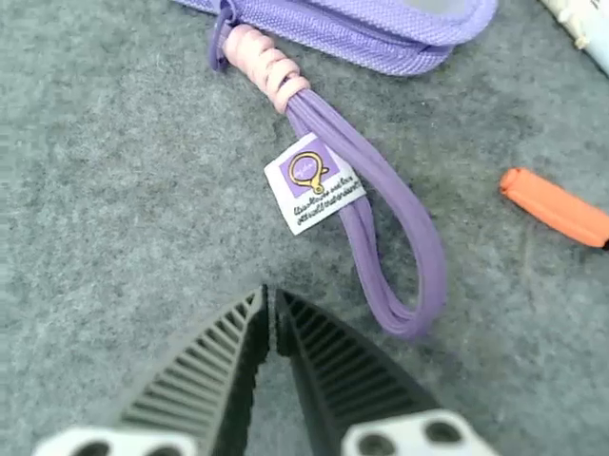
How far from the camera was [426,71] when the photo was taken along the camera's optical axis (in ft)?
0.576

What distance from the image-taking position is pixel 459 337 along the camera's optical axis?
0.149 m

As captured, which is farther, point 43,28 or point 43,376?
point 43,28

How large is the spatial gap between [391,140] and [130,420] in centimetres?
13.0

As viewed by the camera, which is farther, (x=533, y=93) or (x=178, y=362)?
(x=533, y=93)

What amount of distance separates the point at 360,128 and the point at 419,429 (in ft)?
0.391

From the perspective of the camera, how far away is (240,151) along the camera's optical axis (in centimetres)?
16.3

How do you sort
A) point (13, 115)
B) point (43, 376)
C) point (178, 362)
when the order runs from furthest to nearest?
point (13, 115), point (43, 376), point (178, 362)

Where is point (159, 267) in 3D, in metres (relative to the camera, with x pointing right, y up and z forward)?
(-0.050, -0.014, 0.151)

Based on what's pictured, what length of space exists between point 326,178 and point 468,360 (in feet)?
0.260

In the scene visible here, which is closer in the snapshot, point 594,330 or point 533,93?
point 594,330

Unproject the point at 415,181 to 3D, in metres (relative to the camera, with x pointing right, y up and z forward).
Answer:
(0.043, 0.018, 0.163)

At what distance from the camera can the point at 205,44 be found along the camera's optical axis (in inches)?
6.81

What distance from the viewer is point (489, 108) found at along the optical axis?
0.173 m

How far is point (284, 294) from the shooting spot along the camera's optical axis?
133 mm

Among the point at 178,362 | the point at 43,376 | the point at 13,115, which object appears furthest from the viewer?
the point at 13,115

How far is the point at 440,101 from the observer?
0.173m

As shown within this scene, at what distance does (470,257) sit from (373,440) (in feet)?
0.329

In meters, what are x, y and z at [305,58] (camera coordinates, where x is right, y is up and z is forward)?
(0.001, 0.069, 0.174)

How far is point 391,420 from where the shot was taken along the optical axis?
78 mm

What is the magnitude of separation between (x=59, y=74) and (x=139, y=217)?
6.7 cm

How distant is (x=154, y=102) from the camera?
0.544 feet

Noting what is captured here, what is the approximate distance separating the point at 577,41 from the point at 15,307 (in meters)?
0.241
